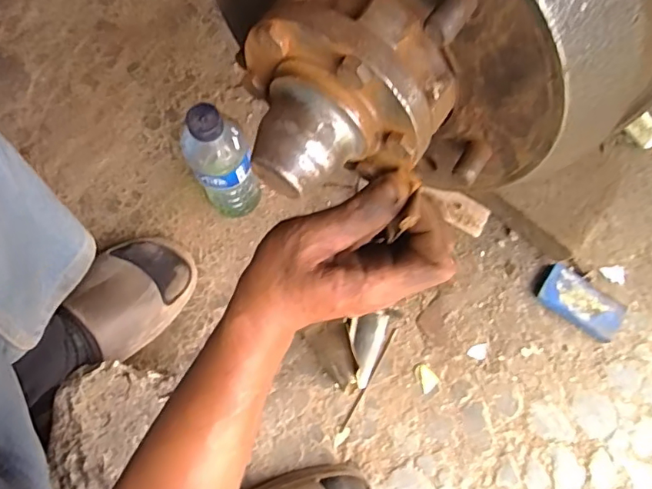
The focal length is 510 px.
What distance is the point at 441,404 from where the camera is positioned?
0.65m

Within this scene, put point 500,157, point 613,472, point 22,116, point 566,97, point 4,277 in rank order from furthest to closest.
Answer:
point 22,116 > point 613,472 > point 4,277 > point 500,157 > point 566,97

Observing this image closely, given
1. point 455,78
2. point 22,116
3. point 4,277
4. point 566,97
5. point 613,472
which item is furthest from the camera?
point 22,116

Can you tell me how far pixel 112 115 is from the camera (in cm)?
71.5

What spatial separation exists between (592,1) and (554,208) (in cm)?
48.8

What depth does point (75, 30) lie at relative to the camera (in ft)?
2.43

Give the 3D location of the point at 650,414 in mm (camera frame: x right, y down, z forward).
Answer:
(403, 211, 640)

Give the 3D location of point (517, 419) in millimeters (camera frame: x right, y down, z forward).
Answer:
(239, 218, 641)

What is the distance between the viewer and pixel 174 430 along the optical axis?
12.73 inches

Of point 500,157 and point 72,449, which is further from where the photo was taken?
point 72,449

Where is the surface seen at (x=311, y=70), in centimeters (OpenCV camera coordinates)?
(-0.7, -8.6, 25.5)

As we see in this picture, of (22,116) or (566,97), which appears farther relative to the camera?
(22,116)

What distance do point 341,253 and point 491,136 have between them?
106 mm

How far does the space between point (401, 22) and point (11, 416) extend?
41.6cm

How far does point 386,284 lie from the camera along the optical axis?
0.29 meters

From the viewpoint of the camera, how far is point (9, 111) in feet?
2.32

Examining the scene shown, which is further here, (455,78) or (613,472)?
(613,472)

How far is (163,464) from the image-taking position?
316mm

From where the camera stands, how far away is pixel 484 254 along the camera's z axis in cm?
70.2

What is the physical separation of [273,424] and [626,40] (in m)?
0.55

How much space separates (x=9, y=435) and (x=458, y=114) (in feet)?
1.35

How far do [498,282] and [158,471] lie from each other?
51.2 centimetres

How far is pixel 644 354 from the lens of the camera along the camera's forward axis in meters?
0.66
